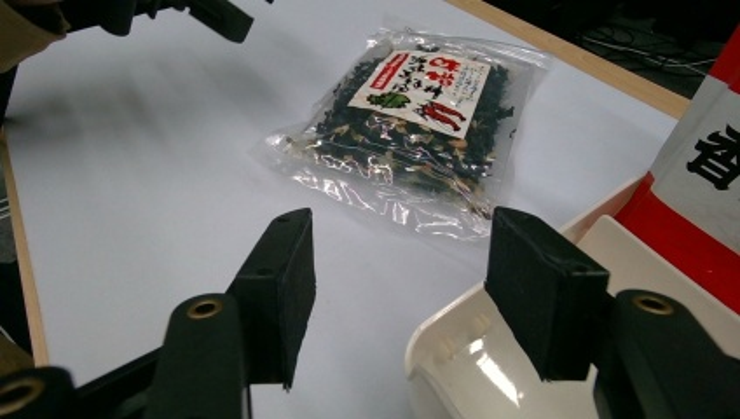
Say which is nearer to the lens: pixel column 690, row 144 or pixel column 430, row 157.
Pixel column 690, row 144.
Kindly provide the distance between pixel column 536, row 313 and pixel column 473, row 334.
Around 15 centimeters.
Distance of pixel column 473, row 334 from the lens?
Around 22 centimeters.
Need depth of pixel column 606, row 201 from the camera.
Around 22 centimeters.
Please report the distance between the lens and pixel column 536, row 313.
Around 8 centimeters.
What's the range from the camera to pixel column 372, row 149?
Around 29 centimeters.
Work out how far pixel column 222, row 250 is from the camera's viewpoint.
Around 27 centimeters.
